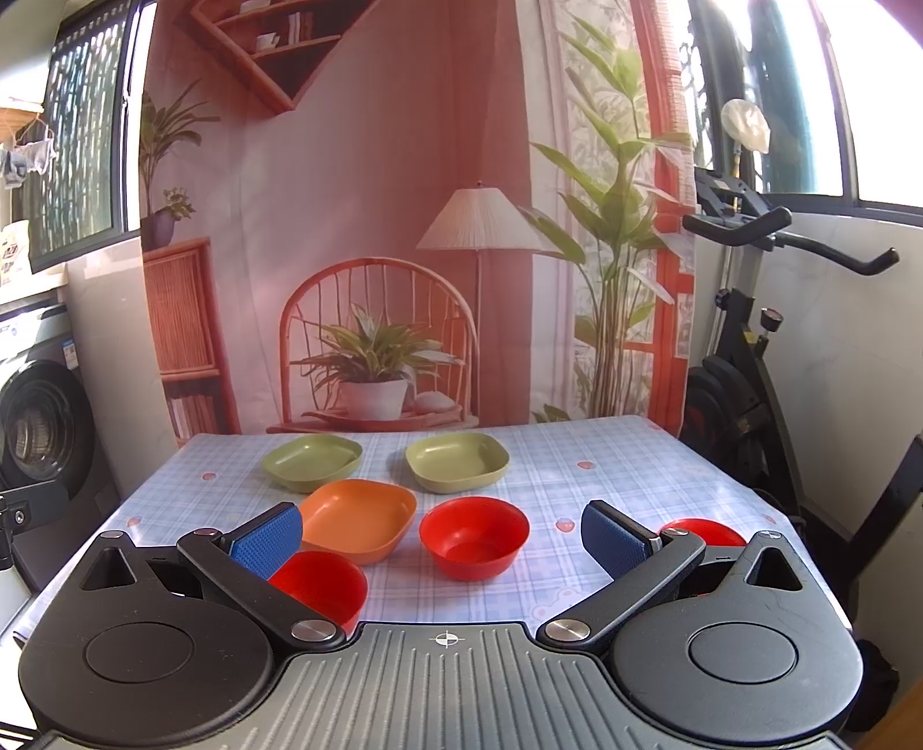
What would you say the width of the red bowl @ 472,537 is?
11.6 centimetres

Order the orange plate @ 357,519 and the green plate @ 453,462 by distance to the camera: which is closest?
the orange plate

